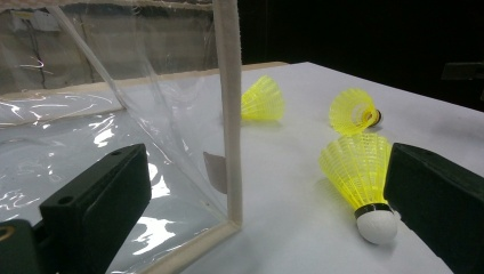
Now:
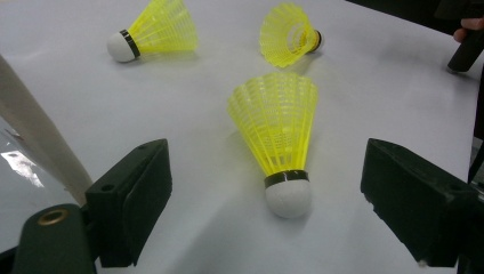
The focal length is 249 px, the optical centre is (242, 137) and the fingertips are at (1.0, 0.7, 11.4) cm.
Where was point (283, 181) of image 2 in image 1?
[372, 211]
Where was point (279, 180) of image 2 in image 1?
[368, 210]
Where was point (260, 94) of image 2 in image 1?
[350, 147]
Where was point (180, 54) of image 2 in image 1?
[268, 122]
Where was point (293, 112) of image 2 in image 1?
[376, 161]
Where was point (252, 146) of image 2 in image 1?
[343, 186]
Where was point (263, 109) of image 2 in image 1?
[352, 157]
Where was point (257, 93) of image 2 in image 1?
[347, 146]
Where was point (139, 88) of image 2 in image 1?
[242, 143]
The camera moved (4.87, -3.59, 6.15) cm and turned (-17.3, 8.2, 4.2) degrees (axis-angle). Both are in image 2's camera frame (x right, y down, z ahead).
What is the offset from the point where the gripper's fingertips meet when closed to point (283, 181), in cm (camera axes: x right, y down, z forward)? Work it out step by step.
In image 1: (372, 211)
Lens distortion: small
With the camera's turn undone = (372, 211) rotated by (17.3, -8.2, -4.2) degrees = (328, 124)
Disparity in y = 124 - 181 = -57 px
Pixels from centre = 124 - 137 = -13 px
Depth = (focal length × move down - pixels from centre × move ahead) / disparity = (249 × (-3.59) - (-13) × 6.15) / (-57) = (-893.91 - (-79.95)) / (-57) = -813.96 / (-57) = 14.3 cm
Right of the camera = (x - centre x) × depth / focal length = (283 - 242) × 14.3 / 249 = 2.4 cm
Down from the camera = (y - centre y) × depth / focal length = (181 - 137) × 14.3 / 249 = 2.5 cm
Offset = (right, down, depth) - fingertips = (2.4, 2.5, 14.3) - (1.0, 0.7, 11.4) = (1.4, 1.8, 2.9) cm
Between the fingers? no
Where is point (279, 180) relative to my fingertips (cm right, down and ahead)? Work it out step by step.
In image 1: (368, 210)
Lens distortion: small
With the camera's turn undone = (368, 210) rotated by (17.3, -8.2, -4.2) degrees = (324, 124)
Disparity in y = 124 - 180 = -56 px
Pixels from centre = 124 - 137 = -13 px
Depth = (focal length × move down - pixels from centre × move ahead) / disparity = (249 × (-3.59) - (-13) × 6.15) / (-56) = (-893.91 - (-79.95)) / (-56) = -813.96 / (-56) = 14.5 cm
Right of the camera = (x - centre x) × depth / focal length = (279 - 242) × 14.5 / 249 = 2.2 cm
Down from the camera = (y - centre y) × depth / focal length = (180 - 137) × 14.5 / 249 = 2.5 cm
Offset = (right, down, depth) - fingertips = (2.2, 2.5, 14.5) - (1.0, 0.7, 11.4) = (1.2, 1.8, 3.1) cm
Between the fingers? no
